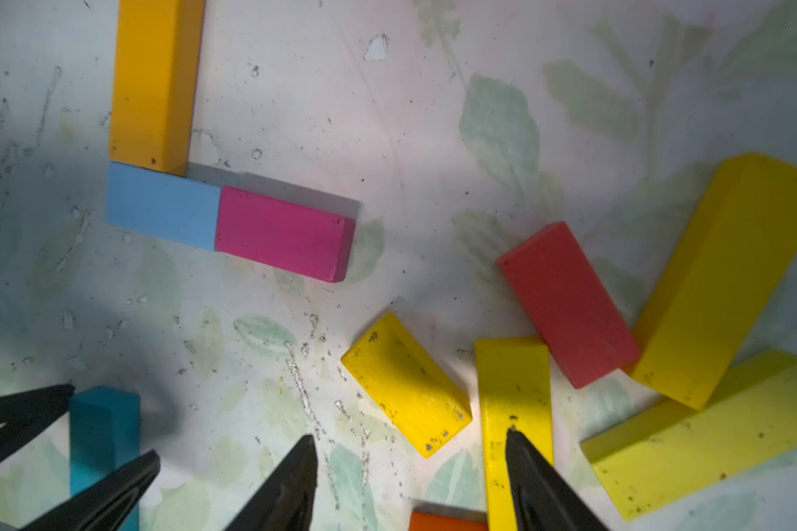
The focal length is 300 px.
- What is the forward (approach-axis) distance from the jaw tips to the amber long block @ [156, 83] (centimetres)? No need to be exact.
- 9 cm
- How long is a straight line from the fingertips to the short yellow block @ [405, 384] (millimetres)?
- 41 mm
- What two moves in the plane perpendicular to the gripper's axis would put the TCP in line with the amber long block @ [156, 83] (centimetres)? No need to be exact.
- 11 cm to the left and 10 cm up
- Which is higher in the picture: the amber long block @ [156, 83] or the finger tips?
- The amber long block @ [156, 83]
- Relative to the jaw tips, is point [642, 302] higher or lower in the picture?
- Higher
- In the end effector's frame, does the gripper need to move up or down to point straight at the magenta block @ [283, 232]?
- Up
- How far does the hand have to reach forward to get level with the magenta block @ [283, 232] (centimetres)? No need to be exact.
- 7 cm
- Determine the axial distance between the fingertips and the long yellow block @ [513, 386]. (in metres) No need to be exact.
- 0.03 m
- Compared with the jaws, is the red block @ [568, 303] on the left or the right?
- Right
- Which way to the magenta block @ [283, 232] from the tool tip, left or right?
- Left
